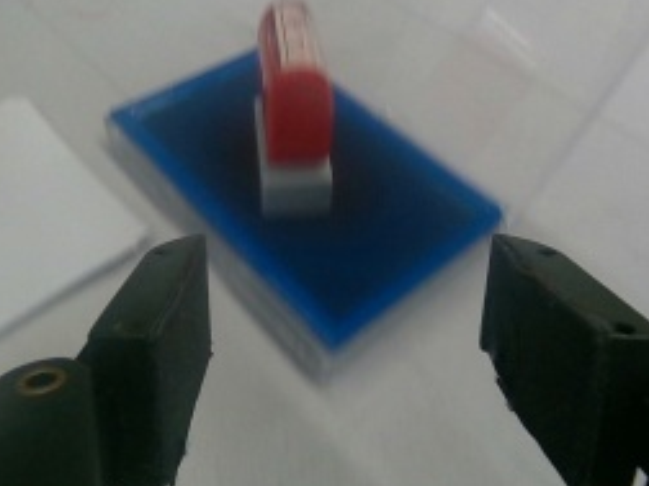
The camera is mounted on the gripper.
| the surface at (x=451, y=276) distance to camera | 0.20 m |
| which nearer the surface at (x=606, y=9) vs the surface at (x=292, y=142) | the surface at (x=292, y=142) |
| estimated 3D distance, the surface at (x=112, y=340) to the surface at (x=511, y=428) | 0.14 m |
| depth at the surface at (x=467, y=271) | 0.20 m |
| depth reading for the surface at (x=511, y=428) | 0.17 m |
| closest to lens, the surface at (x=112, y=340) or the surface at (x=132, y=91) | the surface at (x=112, y=340) |
